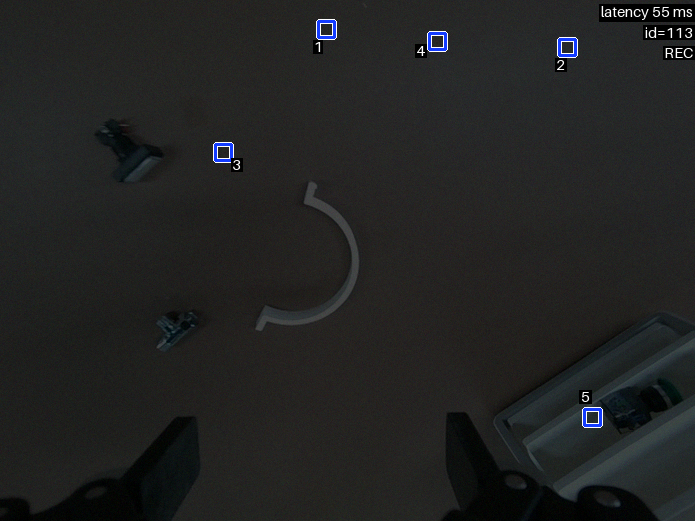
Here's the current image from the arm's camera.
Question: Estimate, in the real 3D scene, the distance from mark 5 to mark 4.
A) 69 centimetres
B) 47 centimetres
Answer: B)

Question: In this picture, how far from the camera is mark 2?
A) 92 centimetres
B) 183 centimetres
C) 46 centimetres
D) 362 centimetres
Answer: C)

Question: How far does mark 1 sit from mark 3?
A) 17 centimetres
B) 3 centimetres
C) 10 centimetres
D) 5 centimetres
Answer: A)

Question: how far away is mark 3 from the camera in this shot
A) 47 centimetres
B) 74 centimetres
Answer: A)

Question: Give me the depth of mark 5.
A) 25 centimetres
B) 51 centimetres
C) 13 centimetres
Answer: B)

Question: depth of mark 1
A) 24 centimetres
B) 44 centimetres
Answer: B)

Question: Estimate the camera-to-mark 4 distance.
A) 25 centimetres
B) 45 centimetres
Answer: B)

